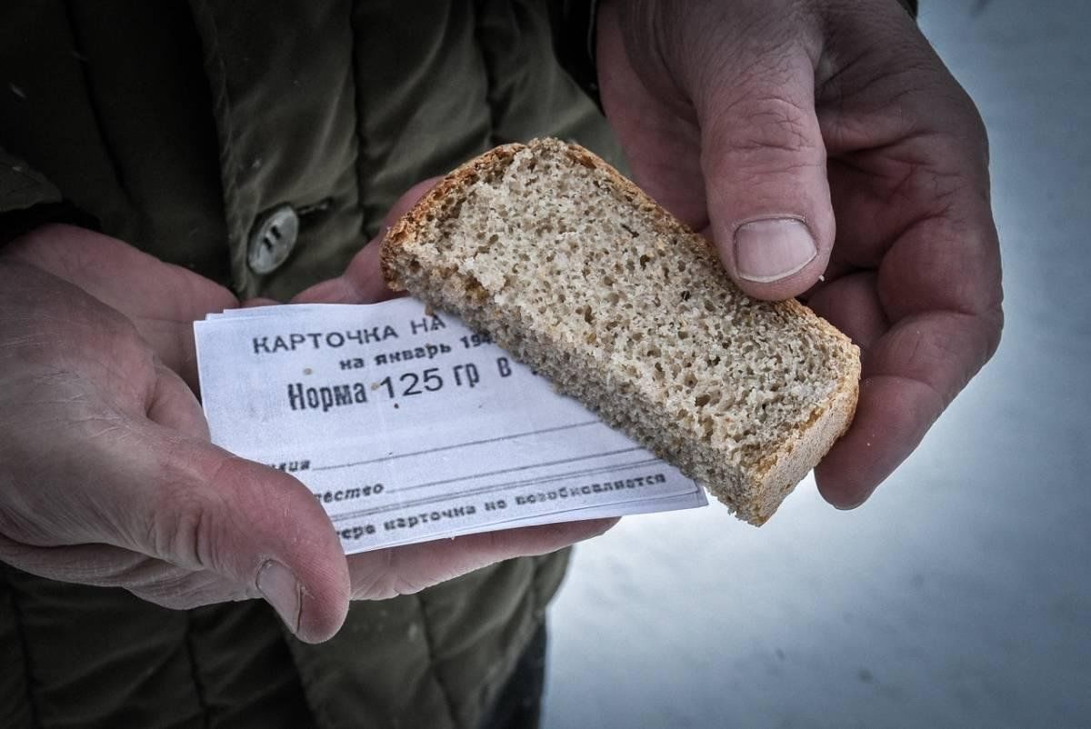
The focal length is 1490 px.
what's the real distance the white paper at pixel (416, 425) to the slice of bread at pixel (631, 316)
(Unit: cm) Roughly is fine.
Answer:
Around 5 cm, point to point.
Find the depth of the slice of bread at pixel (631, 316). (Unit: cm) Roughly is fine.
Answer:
Estimated at 29 cm.
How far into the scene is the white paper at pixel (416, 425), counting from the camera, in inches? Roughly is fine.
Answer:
Looks like 11 in.
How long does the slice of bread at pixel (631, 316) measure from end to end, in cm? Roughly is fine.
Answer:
Approximately 9 cm.
